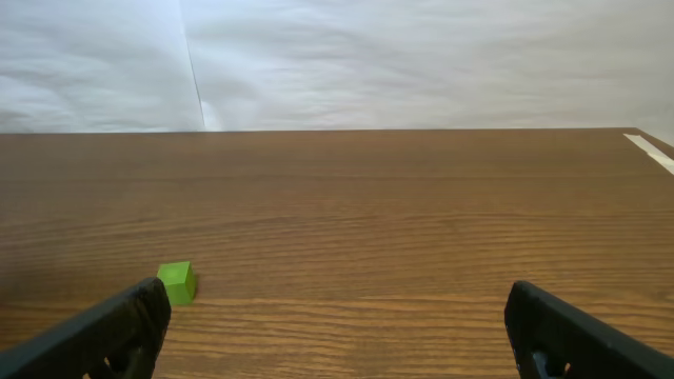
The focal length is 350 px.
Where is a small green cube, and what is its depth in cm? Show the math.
Pixel: (176, 275)
Opposite edges: (174, 263), (179, 304)
Span in the image = √((179 − 174)² + (304 − 263)²) = 41 px
True span ≈ 3.6 cm
Depth = focal length × true span ÷ span in the image = 350 × 3.6 ÷ 41 = 30.7 cm
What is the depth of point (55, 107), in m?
0.604
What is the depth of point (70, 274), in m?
0.335
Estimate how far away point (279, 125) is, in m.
0.625
